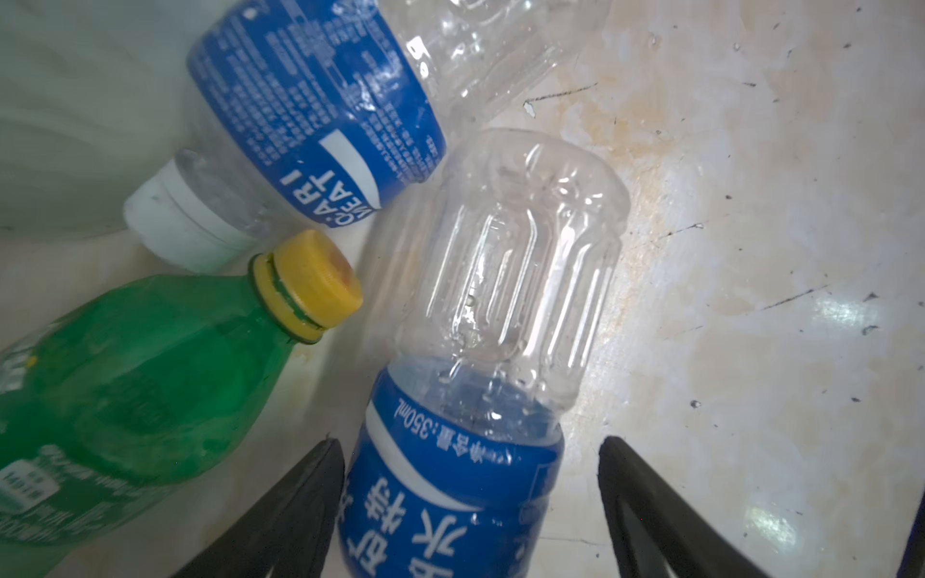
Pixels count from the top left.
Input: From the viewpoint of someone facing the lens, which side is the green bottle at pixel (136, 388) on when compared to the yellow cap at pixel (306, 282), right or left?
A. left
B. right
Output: B. right
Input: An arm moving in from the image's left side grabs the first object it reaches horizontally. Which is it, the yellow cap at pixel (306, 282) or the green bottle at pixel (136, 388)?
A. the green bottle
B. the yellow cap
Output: A. the green bottle
